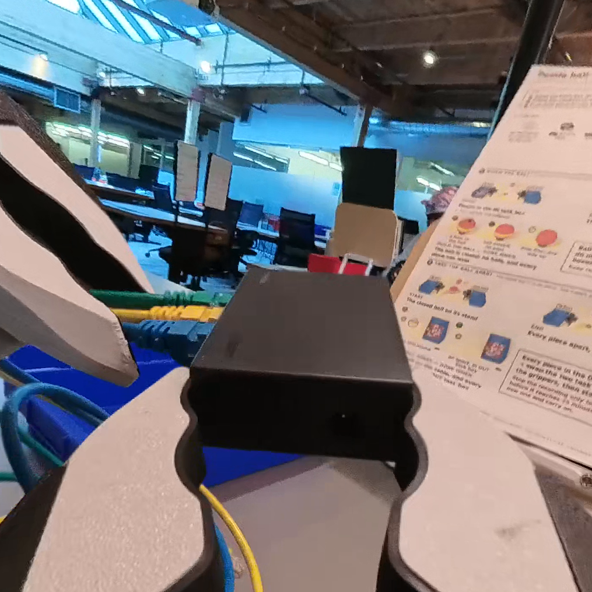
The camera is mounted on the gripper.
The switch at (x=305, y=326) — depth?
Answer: Its depth is about 13.5 centimeters.
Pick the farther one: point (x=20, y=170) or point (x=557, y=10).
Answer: It would be point (x=557, y=10).
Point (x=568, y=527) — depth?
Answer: That's 7.0 centimeters.
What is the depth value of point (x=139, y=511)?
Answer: Point (x=139, y=511) sits about 7.4 centimeters away.
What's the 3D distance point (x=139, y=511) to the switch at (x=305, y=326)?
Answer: About 7.2 centimeters.
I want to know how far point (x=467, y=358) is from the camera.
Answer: Looks like 45.6 centimeters.
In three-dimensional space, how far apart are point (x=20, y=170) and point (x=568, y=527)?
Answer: About 18.5 centimeters apart.
